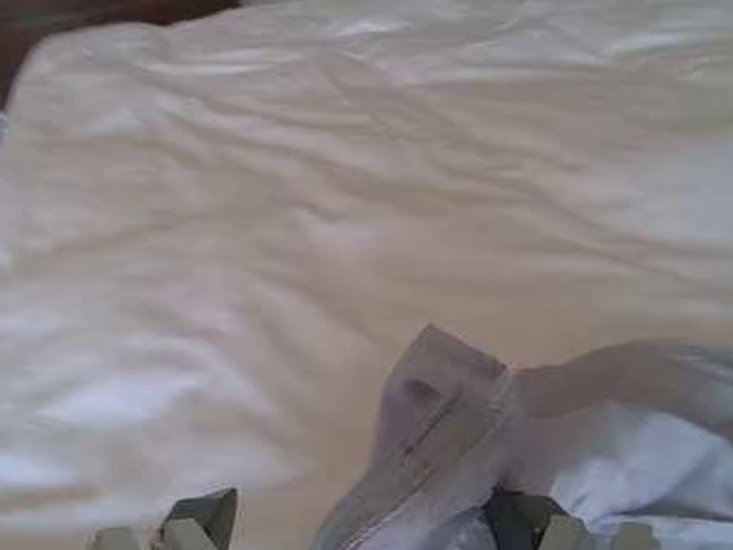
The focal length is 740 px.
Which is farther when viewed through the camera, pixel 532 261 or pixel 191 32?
pixel 191 32

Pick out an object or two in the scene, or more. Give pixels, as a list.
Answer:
- shirt (426, 437)

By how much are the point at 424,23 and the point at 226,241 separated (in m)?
0.789

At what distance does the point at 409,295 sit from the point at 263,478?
0.178 m

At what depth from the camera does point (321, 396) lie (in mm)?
417

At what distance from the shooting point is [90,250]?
0.583m

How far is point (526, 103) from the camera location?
822 millimetres

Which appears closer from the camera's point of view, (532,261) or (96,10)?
(532,261)

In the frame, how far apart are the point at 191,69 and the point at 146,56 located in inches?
5.41

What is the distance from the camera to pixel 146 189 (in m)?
0.696

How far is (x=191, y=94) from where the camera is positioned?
0.990m

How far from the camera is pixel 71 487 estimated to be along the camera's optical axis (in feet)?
1.198

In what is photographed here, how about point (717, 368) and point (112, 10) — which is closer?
point (717, 368)

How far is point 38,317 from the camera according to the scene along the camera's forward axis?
0.502 meters

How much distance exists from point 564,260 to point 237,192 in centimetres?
29.8

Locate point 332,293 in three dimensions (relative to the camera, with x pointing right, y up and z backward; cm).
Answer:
(-2.3, -1.3, -50.1)

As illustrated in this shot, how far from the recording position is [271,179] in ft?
2.244

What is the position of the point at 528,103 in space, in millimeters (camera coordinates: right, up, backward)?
(174, 184, -822)
